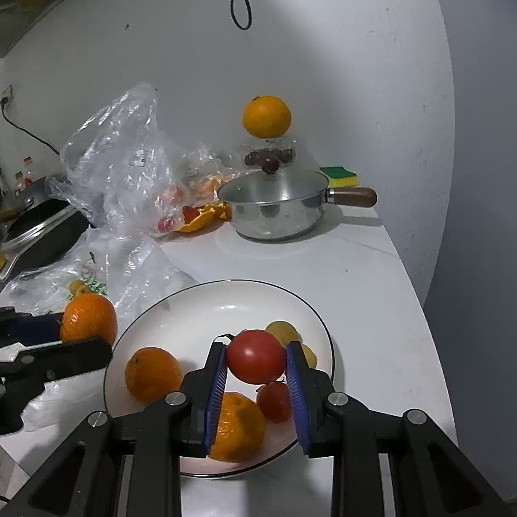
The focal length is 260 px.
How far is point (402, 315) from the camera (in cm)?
22.4
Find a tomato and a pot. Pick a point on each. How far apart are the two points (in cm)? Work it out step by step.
Tomato: at (255, 355), depth: about 10.9 cm
Pot: at (281, 205), depth: about 32.0 cm
Difference in the image plane: about 13.0 cm
Depth difference = 32.0 - 10.9 = 21.1 cm
Total distance = sqrt(difference in the image plane^2 + depth difference^2) = sqrt(13.0^2 + 21.1^2) = 24.8 cm
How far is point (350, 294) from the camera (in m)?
0.26
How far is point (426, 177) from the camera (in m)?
0.53
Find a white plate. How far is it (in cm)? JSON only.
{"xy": [184, 325], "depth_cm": 24.4}
